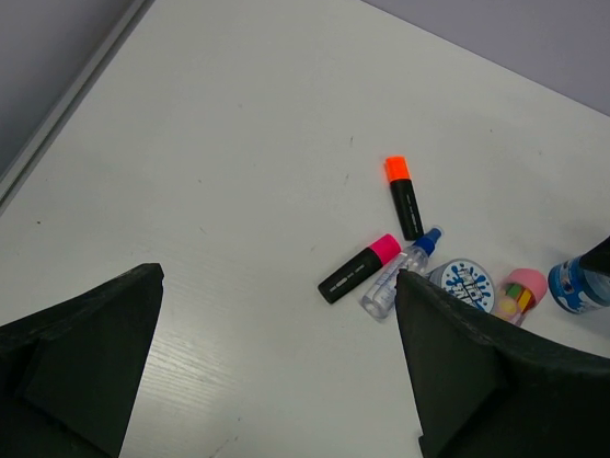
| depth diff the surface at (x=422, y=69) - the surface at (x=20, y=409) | 54.9 cm |
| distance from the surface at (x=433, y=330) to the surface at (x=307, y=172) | 39.9 cm |
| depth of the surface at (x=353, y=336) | 43.4 cm |
